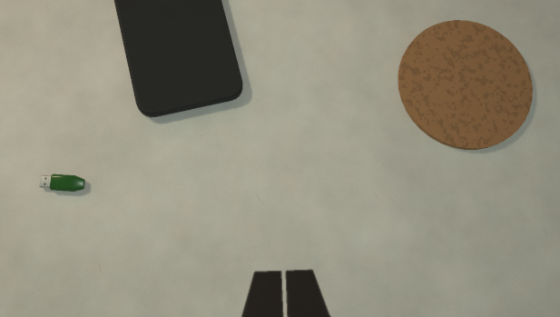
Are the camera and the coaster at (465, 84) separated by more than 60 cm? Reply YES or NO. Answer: NO.
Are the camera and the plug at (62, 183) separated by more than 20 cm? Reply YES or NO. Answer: YES.
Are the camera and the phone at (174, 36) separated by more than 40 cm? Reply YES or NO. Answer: NO.
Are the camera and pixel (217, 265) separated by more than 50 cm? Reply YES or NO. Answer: NO.
